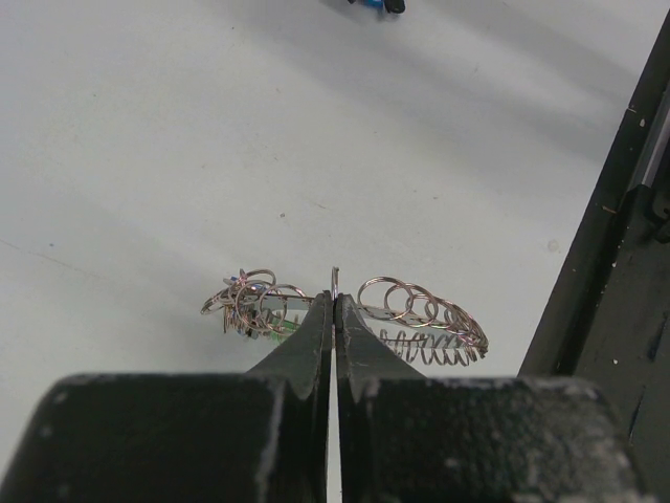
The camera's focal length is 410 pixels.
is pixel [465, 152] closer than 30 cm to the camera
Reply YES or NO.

NO

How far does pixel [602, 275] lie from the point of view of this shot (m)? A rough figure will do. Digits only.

0.39

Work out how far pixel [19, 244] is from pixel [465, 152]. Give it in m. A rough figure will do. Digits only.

0.42

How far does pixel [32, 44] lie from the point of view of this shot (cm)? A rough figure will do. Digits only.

40

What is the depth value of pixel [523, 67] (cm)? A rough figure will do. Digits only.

45

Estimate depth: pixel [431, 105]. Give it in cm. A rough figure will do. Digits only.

42

